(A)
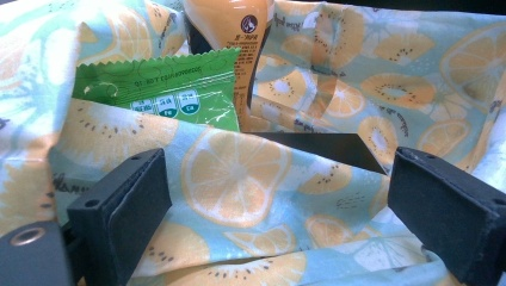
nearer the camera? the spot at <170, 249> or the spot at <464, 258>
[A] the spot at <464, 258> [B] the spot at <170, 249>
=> A
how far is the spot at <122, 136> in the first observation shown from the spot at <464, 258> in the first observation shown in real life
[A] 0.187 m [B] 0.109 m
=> B
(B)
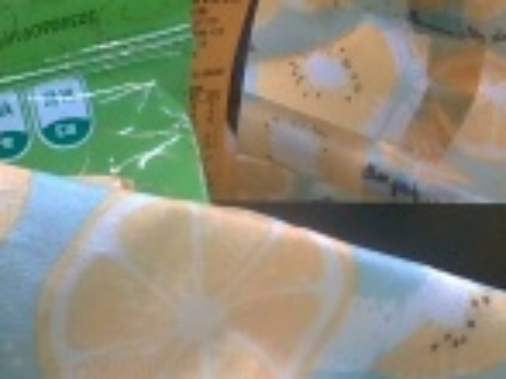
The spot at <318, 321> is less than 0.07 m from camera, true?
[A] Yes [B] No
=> B
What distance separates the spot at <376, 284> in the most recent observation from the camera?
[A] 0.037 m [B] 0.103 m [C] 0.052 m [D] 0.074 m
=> B
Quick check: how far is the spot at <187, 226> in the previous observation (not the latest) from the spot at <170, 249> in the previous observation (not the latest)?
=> 0.010 m
